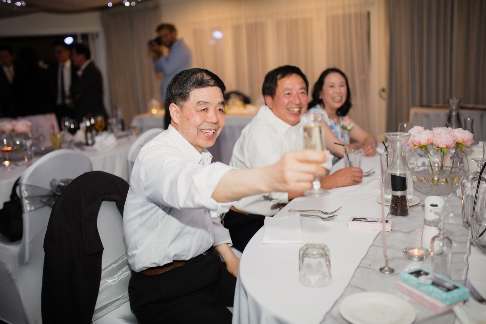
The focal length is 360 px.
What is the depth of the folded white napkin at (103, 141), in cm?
344.5
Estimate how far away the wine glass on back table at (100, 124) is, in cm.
385.9
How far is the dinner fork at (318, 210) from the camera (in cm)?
152.8
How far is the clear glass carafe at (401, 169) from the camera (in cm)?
148.5
